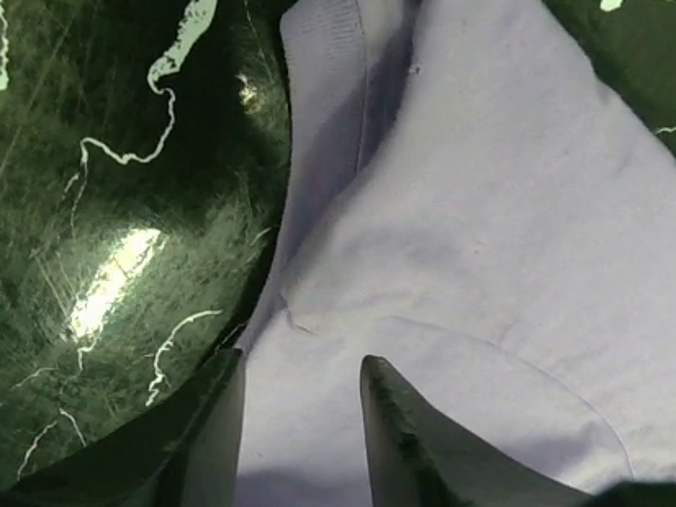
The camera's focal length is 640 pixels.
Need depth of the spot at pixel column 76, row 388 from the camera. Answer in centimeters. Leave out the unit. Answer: 18.4
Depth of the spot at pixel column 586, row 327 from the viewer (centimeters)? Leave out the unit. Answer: 23.4
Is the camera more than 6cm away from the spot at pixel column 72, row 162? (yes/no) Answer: Yes.
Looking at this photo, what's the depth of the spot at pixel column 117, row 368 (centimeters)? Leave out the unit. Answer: 18.5
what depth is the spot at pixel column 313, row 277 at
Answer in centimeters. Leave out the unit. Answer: 17.3
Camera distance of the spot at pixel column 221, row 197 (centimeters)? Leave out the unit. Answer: 17.0
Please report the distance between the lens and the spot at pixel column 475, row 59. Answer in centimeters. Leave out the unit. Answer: 15.7
